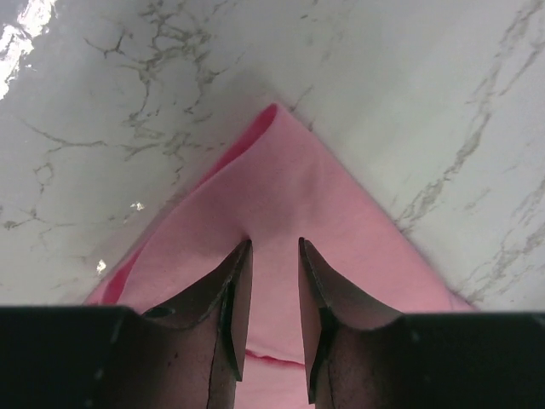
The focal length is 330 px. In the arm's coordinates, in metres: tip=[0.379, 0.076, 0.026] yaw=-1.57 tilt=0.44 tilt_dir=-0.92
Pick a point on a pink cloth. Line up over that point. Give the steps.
Pink cloth: pixel (277, 189)
Spot straight below the gripper: (267, 236)
Offset right in the picture: about 0.004 m
Offset up in the picture: about 0.025 m
Picture right, in the arm's axes = (cos(yaw), sin(yaw)) = (cos(-1.57), sin(-1.57)) = (0.001, -1.000)
Picture up, in the arm's axes = (-sin(yaw), cos(yaw)) = (1.000, 0.001)
Move = offset right * picture right + offset up * picture up = 0.004 * (0.001, -1.000) + 0.025 * (1.000, 0.001) = (0.025, -0.004) m
Goal = tip + move = (0.379, 0.076) + (0.025, -0.004) = (0.404, 0.072) m
Distance to move = sqrt(0.025^2 + (-0.004)^2) = 0.025 m
Lined up already (within 0.02 m)? 0.025 >= 0.02, so no
